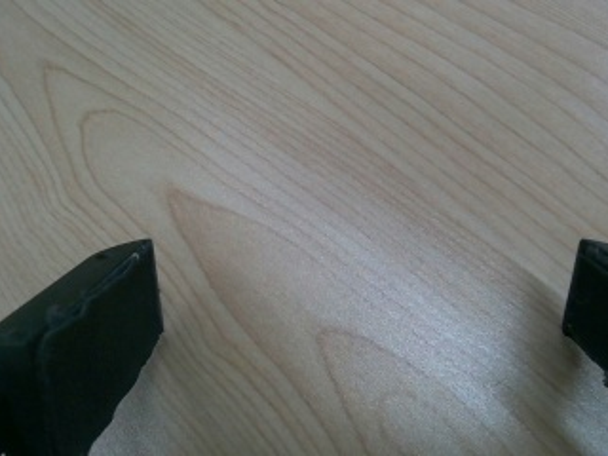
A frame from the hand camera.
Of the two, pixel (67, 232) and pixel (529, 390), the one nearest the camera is pixel (529, 390).
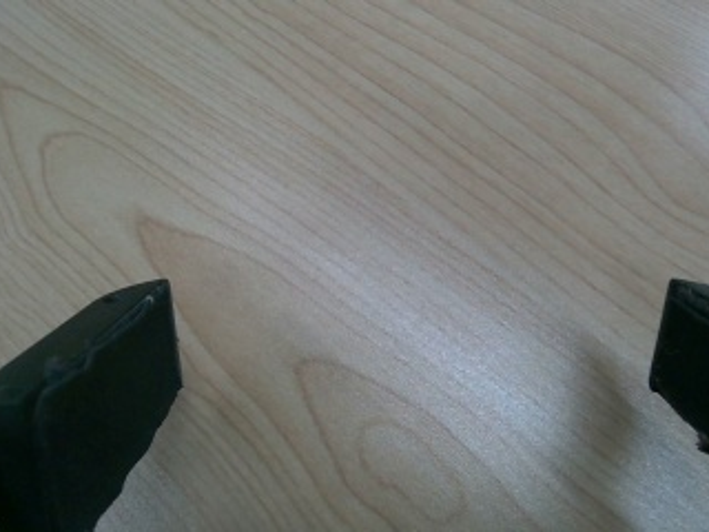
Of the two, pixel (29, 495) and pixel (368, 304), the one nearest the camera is pixel (29, 495).
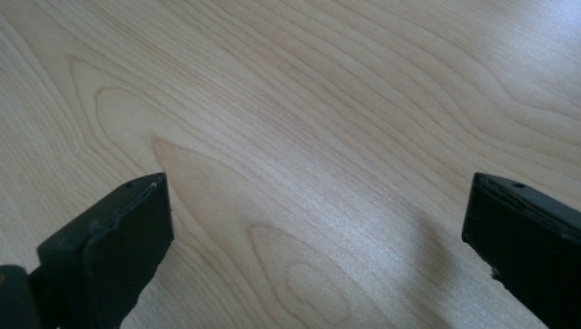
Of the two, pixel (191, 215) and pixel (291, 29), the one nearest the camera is pixel (191, 215).
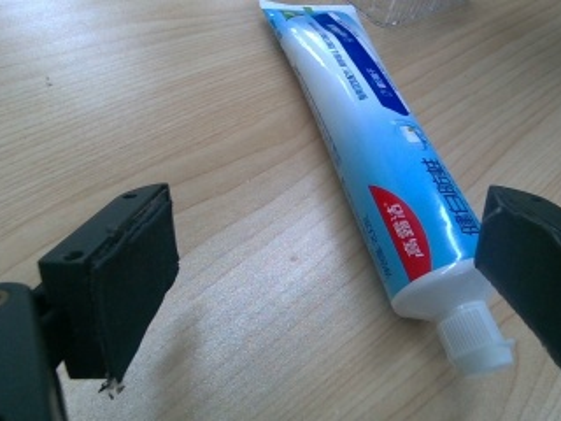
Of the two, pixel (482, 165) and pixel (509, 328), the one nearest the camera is pixel (509, 328).
